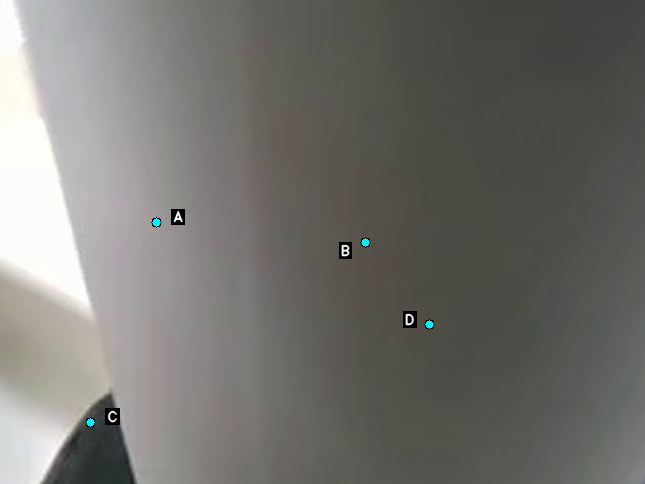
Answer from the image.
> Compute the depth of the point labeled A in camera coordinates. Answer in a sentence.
In camera coordinates, the point labeled A has a depth of 5.3 cm.
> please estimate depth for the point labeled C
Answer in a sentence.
The distance from the camera to the point labeled C comes out to 7.2 cm.
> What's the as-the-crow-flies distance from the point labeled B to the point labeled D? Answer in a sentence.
The distance separating the point labeled B and the point labeled D is roughly 0.8 cm.
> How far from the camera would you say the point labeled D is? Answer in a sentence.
The distance from the camera to the point labeled D comes out to 5.2 cm.
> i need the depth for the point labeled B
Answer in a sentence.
The range from the camera to the point labeled B is 4.9 cm.
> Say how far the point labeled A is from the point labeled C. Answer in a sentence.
Going straight from the point labeled A to the point labeled C covers 3.0 cm.
